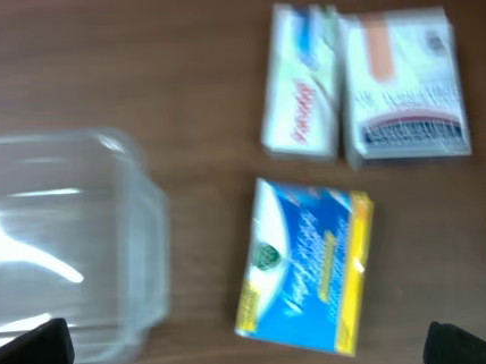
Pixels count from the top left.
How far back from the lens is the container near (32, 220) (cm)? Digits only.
30.2

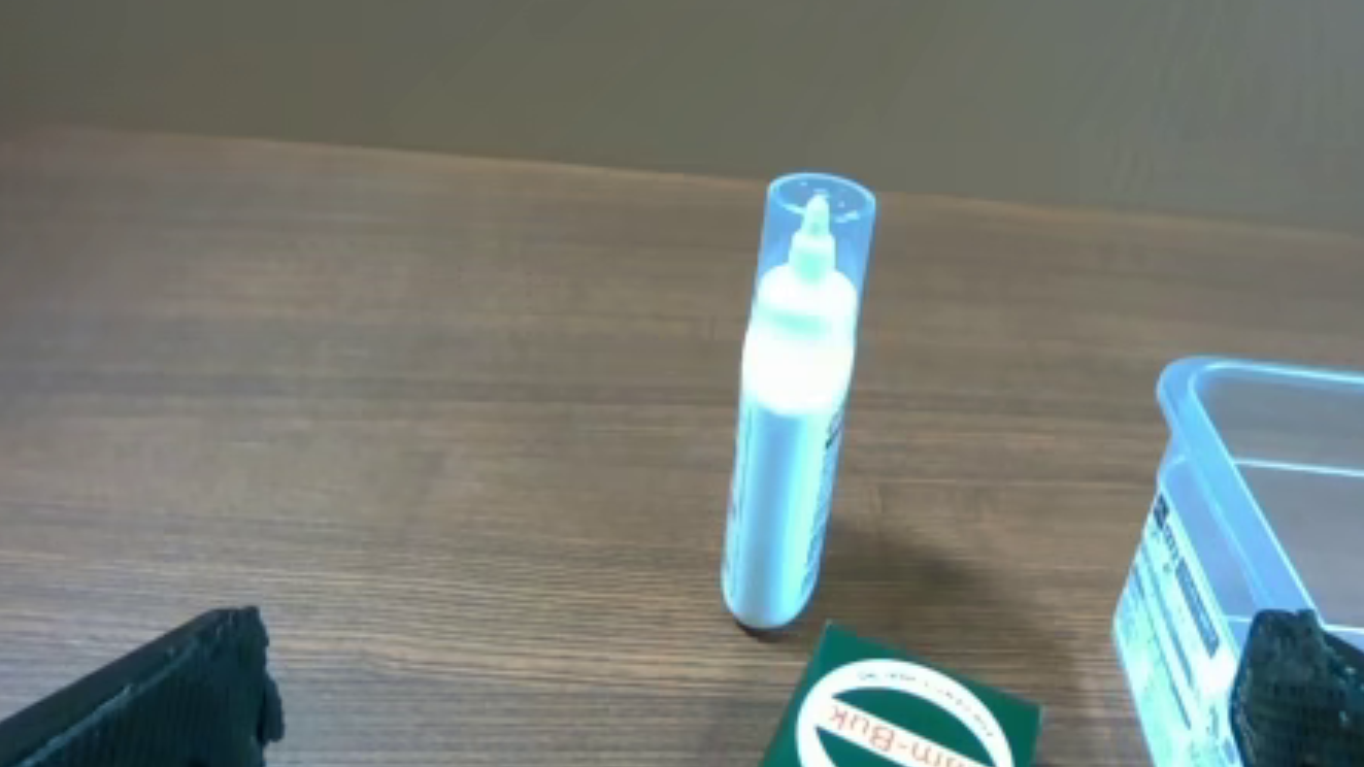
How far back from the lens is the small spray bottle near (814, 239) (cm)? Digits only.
27.1

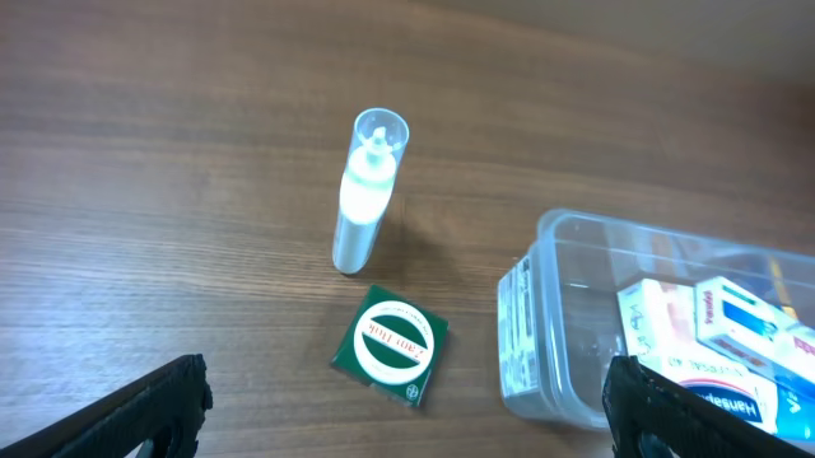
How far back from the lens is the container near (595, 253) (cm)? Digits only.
31.8

